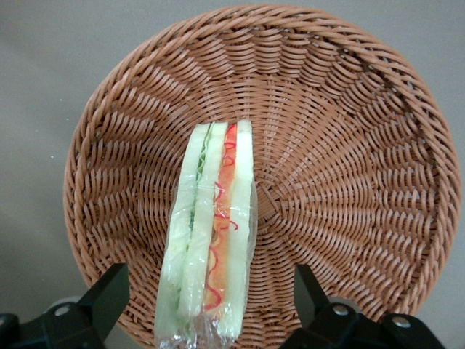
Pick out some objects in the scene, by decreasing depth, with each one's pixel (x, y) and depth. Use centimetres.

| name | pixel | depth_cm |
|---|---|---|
| brown wicker basket | [357, 174] | 24.2 |
| wrapped sandwich | [202, 295] | 14.9 |

